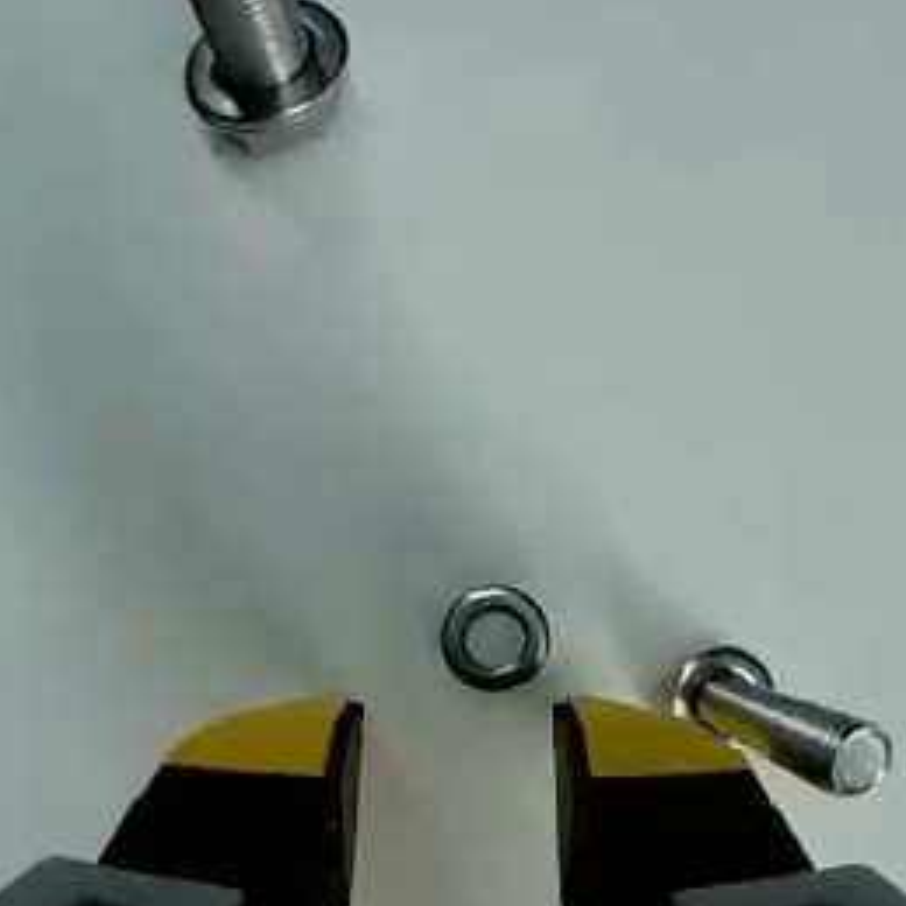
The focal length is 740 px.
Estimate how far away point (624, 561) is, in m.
0.132
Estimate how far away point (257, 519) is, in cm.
13.8
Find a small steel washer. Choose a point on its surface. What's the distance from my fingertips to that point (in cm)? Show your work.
Where the fingertips would meet: pixel (486, 681), depth ≈ 12.8 cm
Small steel washer: pixel (484, 603), depth ≈ 13.1 cm
Ahead = object depth - fingertip depth = 13.1 - 12.8 = 0.3 cm
Right of the fingertips ≈ 0.0 cm
Down from the fingertips ≈ -1.4 cm
Straight-line distance = √(ahead² + right² + down²) = √(0.3² + 0.0² + (-1.4)²) = 1.4 cm
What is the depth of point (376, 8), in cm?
16.9
